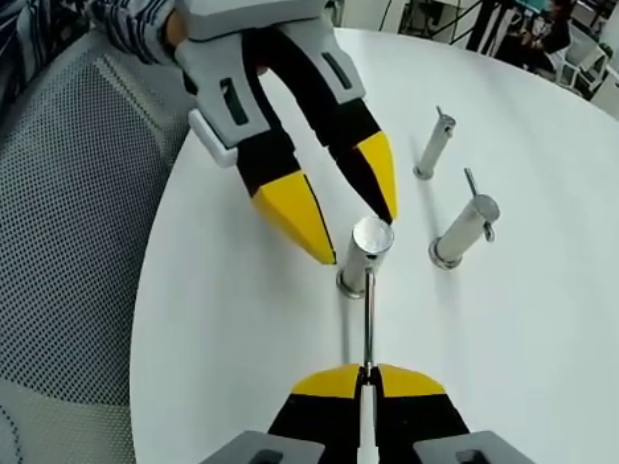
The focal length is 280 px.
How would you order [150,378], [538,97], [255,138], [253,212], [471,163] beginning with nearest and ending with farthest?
[255,138] < [150,378] < [253,212] < [471,163] < [538,97]

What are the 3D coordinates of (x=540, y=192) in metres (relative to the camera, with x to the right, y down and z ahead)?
(0.250, -0.047, 0.228)

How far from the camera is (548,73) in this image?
132.0 cm

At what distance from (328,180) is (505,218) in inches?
6.50

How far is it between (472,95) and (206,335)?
423 millimetres

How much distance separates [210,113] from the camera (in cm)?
10.9

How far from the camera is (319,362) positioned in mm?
157

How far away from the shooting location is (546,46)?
3.845ft

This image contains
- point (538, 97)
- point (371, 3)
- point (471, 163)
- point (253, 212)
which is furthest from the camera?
point (371, 3)

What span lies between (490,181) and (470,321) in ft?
0.486

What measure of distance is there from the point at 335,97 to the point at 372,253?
82mm

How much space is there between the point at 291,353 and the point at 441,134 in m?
0.187

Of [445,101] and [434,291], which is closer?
[434,291]

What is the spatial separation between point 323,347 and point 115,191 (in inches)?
8.60

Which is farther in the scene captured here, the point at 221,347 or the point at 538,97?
the point at 538,97

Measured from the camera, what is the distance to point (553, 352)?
14.5 centimetres

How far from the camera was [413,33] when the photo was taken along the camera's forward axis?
1.874 m

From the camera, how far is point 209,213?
0.698 ft

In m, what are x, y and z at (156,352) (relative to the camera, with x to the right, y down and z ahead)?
(-0.108, 0.079, 0.158)

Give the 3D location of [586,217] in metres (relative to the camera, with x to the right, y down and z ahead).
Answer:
(0.330, -0.022, 0.213)

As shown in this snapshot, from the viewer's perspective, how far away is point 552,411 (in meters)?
0.119

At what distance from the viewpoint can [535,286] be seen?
0.175 metres

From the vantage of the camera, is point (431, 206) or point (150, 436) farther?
point (431, 206)
